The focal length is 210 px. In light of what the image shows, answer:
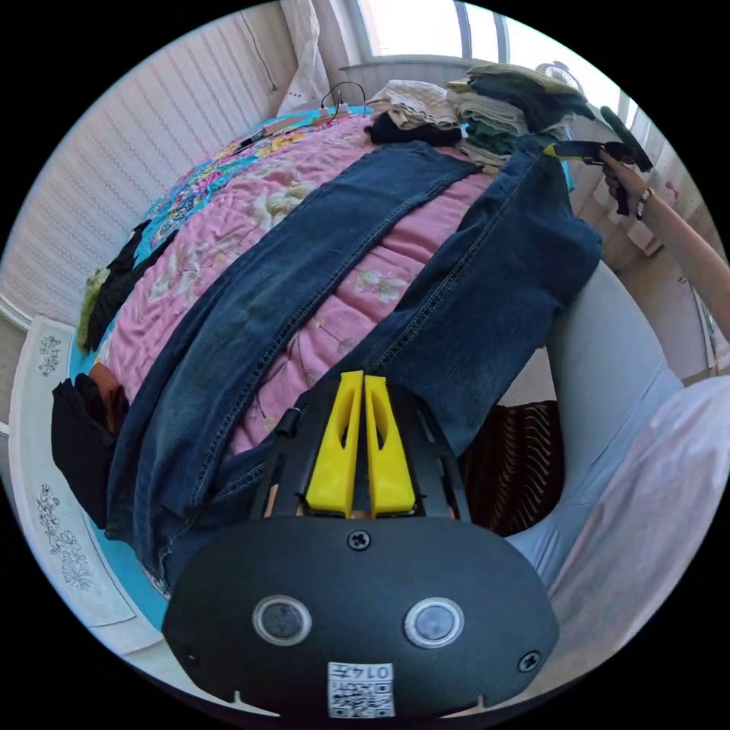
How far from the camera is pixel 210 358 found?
1.012ft

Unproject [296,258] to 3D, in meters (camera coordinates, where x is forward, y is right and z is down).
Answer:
(0.358, -0.135, -0.217)

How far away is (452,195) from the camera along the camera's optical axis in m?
0.363

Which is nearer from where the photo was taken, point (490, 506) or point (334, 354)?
point (334, 354)

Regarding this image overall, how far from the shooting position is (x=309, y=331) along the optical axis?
320 millimetres

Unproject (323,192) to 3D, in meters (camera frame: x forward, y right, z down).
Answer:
(0.407, -0.108, -0.440)

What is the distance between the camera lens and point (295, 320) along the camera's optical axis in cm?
31.6

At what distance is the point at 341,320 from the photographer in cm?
32.0

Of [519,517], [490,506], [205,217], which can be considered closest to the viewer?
[519,517]

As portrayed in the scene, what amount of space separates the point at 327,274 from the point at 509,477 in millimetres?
522

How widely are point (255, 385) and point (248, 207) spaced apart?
0.559 m

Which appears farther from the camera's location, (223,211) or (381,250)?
(223,211)

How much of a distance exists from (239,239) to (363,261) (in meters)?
0.361

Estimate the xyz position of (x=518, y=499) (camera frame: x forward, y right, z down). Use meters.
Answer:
(0.306, 0.287, 0.239)

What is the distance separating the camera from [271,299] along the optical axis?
333 millimetres

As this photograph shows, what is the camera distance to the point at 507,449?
0.380m

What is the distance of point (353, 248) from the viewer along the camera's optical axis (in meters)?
0.345

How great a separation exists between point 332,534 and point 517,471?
1.448 ft

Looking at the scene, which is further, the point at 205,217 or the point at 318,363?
the point at 205,217

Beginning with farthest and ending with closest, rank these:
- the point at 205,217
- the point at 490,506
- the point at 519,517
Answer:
the point at 205,217 > the point at 490,506 > the point at 519,517

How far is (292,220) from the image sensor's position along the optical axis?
398 millimetres

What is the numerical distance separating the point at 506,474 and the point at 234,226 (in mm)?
911

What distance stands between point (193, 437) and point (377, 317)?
0.351m
